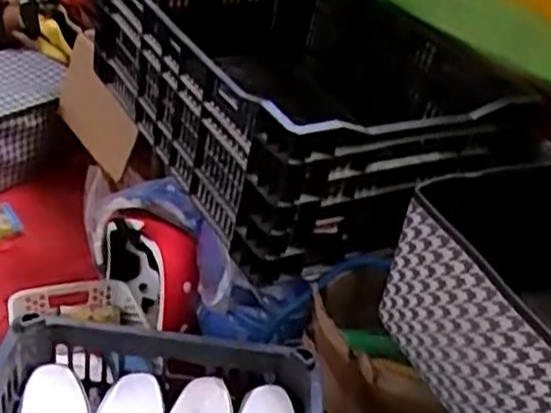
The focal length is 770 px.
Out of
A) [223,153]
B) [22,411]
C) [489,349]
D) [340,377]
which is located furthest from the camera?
[223,153]

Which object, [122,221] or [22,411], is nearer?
[22,411]

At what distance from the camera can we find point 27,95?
5.320 feet

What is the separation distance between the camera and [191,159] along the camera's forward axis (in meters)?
1.032

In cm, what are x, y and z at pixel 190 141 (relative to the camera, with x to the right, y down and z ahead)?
(-11.6, -8.8, 103.4)

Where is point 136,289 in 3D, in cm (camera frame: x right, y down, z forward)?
(-23.5, 14.1, 128.6)

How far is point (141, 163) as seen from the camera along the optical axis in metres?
1.330

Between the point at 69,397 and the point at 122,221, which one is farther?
the point at 122,221

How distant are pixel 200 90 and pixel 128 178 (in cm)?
42.2

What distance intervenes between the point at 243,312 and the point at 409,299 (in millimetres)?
310

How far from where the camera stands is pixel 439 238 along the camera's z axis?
76.4 cm

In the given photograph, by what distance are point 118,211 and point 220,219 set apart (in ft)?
0.811

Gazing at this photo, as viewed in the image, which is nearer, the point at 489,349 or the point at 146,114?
the point at 489,349

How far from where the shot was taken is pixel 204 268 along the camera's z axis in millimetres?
1075

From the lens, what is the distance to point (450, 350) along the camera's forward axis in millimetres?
761

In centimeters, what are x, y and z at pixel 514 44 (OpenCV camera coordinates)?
(35.5, -24.1, 115.6)

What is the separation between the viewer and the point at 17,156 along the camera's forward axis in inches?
60.93

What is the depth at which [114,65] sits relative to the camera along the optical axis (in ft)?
3.849

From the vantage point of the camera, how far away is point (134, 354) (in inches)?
34.57

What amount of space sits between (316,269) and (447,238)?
10.14 inches

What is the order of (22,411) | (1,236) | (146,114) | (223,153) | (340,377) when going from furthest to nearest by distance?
(1,236), (146,114), (223,153), (340,377), (22,411)

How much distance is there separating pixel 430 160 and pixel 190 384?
406 millimetres

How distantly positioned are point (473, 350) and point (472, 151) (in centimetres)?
34.1
